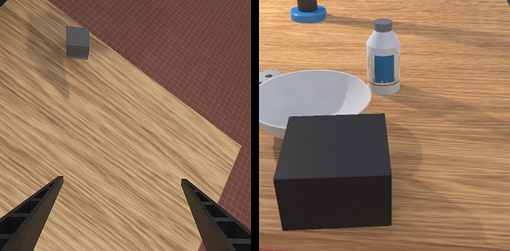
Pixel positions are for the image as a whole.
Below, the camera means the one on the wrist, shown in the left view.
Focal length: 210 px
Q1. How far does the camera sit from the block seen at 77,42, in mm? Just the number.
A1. 266

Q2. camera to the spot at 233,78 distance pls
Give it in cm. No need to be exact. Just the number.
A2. 125

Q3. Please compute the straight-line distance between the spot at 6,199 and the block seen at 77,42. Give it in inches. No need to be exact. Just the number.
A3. 8

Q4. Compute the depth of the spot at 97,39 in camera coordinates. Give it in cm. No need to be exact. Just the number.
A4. 31

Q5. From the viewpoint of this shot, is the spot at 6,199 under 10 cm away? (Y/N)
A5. N

